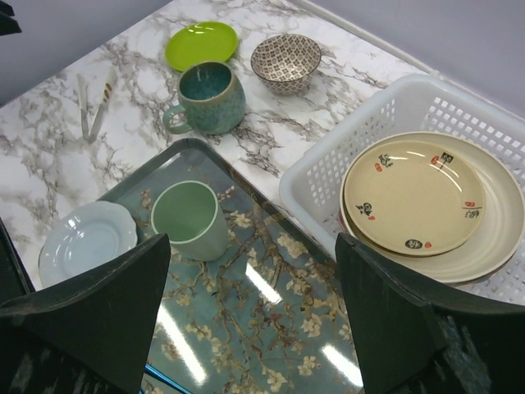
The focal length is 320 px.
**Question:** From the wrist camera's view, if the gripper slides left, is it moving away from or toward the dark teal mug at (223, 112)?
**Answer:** toward

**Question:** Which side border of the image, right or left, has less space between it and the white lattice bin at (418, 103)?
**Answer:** right

